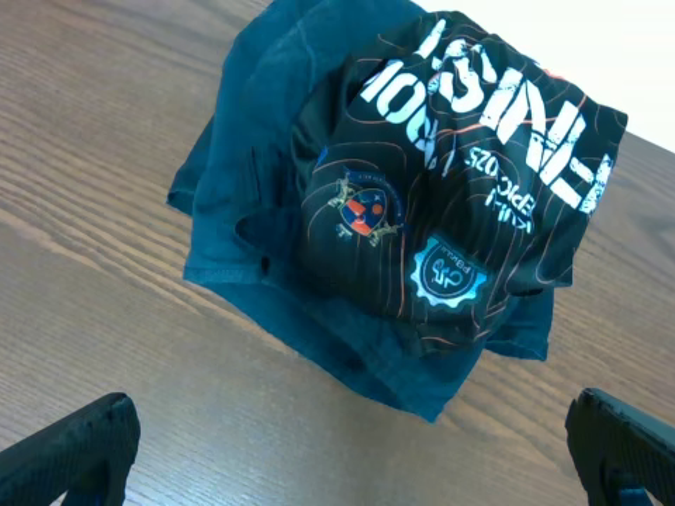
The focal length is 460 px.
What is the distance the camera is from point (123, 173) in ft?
1.238

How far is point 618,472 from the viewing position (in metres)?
0.077

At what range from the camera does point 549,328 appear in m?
0.350

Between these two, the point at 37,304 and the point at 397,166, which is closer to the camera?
the point at 397,166

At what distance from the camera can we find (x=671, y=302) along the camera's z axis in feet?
1.325

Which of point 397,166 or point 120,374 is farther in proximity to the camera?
point 120,374

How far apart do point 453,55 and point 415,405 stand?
23.8cm

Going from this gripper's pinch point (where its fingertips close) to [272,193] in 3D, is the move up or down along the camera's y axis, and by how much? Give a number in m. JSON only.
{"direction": "up", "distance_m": 0.072}

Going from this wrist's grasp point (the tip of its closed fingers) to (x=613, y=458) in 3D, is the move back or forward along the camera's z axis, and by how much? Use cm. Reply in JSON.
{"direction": "back", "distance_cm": 1.8}

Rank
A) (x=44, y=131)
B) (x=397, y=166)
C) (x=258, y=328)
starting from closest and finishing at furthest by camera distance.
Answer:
(x=397, y=166), (x=258, y=328), (x=44, y=131)

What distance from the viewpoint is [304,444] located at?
0.326m

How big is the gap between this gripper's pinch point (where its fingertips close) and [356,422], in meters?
0.257

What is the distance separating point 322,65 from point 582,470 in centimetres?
29.8

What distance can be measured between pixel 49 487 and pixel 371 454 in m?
0.289

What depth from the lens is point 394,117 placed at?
10.95 inches

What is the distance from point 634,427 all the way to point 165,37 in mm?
472

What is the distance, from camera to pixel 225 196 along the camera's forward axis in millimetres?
307

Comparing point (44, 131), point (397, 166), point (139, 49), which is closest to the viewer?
point (397, 166)

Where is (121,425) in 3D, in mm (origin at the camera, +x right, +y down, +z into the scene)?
(-42, 34, 91)

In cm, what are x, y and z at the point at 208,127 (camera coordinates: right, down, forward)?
(-11.0, -10.8, 39.6)

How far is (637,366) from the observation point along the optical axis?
1.242 feet

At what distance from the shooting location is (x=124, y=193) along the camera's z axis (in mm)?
372

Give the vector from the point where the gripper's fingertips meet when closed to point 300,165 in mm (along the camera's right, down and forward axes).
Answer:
(-26, -90, 196)

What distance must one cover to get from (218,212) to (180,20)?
9.47 inches

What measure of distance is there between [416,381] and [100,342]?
0.228m

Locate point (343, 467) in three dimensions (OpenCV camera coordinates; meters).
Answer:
(0.005, 0.153, 0.324)

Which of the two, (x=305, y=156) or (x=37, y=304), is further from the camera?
(x=37, y=304)
